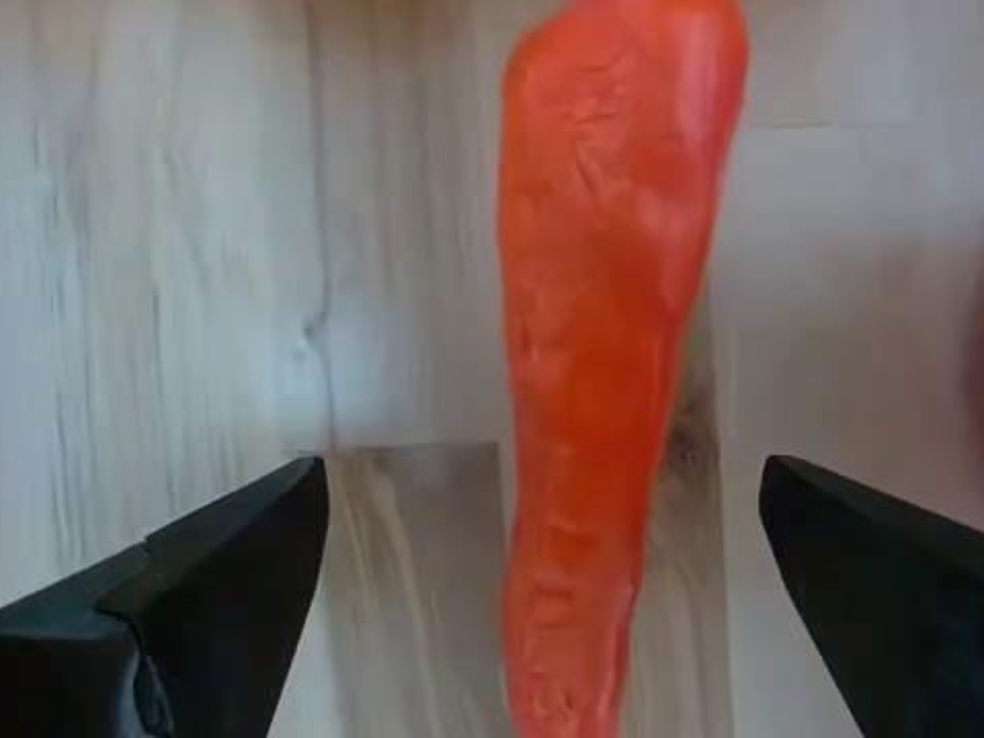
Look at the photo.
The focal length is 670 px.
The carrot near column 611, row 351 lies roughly 1 in from the fingertips.
